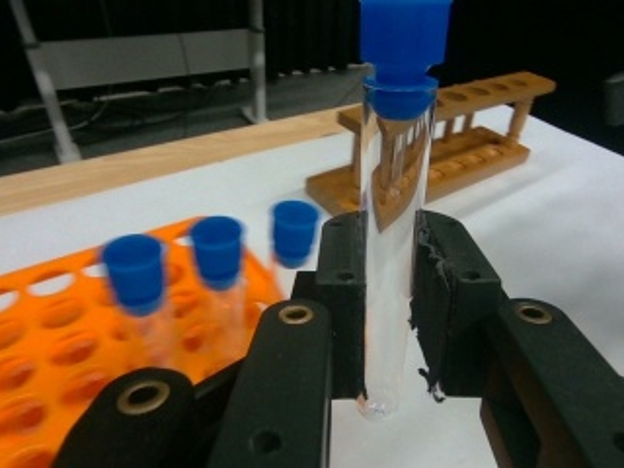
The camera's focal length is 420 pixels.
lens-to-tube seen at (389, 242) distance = 8.1 centimetres
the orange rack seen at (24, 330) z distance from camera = 18.5 centimetres
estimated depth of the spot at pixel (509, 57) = 107.6 centimetres
